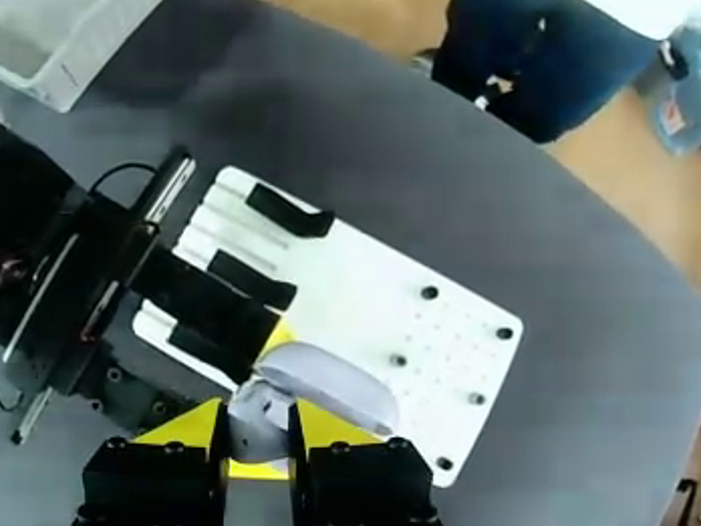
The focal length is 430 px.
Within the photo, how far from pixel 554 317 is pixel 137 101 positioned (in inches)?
17.54

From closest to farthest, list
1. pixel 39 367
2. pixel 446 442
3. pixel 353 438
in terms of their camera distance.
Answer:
pixel 353 438, pixel 39 367, pixel 446 442

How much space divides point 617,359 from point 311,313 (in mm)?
334

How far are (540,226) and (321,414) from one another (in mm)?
359

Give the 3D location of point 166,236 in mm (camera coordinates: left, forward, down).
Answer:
(150, 326, -21)

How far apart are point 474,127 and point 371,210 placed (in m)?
0.146

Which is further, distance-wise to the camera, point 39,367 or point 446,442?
point 446,442

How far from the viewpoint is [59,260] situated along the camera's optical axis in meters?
0.122

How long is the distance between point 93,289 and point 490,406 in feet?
1.065

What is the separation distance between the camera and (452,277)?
36.5 centimetres

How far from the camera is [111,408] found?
0.423 ft

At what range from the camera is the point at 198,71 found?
36.0 centimetres

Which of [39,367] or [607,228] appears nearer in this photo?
[39,367]

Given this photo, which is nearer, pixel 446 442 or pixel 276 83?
pixel 446 442

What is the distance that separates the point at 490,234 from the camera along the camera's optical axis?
38.1cm

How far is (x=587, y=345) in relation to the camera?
1.250ft

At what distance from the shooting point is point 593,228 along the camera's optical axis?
409 millimetres

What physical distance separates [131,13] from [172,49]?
0.061 m

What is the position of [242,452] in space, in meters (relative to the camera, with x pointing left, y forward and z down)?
(0.028, 0.107, 0.052)

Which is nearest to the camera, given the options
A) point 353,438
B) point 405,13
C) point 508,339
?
point 353,438

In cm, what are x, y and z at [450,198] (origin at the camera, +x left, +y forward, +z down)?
(-9.2, 38.0, -5.8)

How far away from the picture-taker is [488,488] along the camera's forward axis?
33.6 cm

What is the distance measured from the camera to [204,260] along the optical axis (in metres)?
0.320
